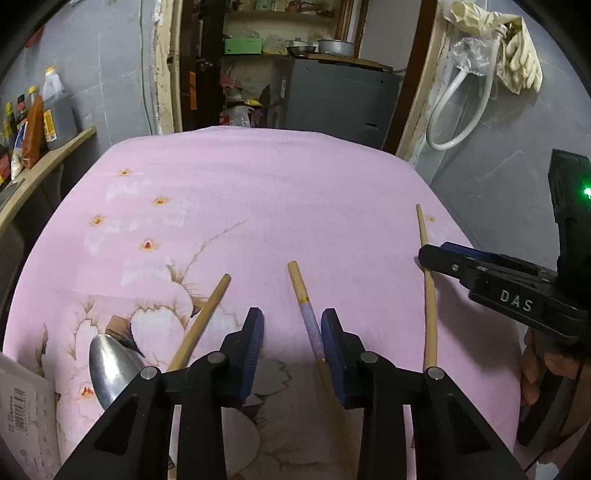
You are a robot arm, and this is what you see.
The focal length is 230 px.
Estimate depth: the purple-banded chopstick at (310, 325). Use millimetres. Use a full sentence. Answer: As far as I can tell, the purple-banded chopstick at (310, 325) is 128mm from the camera.
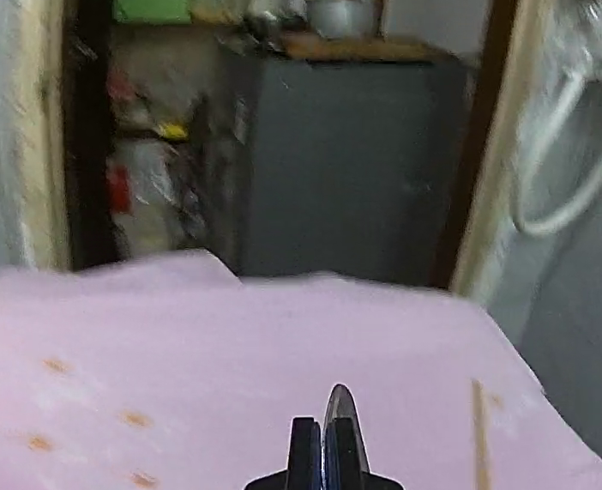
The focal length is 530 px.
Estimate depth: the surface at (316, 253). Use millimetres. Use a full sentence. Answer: As far as I can tell, the surface at (316, 253) is 1212mm from the camera.
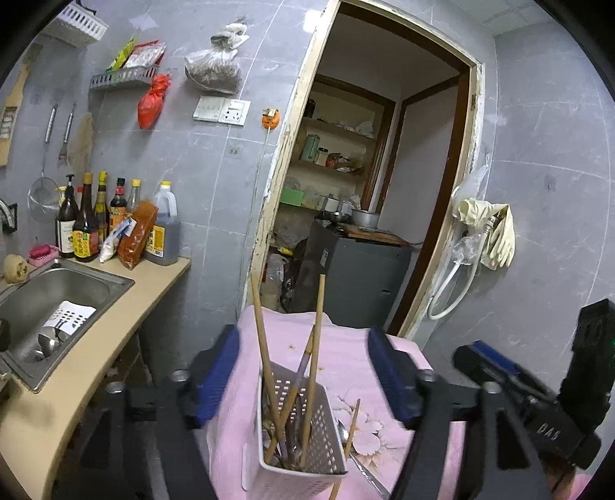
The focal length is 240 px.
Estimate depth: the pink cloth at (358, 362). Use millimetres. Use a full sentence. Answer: As far as I can tell, the pink cloth at (358, 362) is 482mm from the camera.
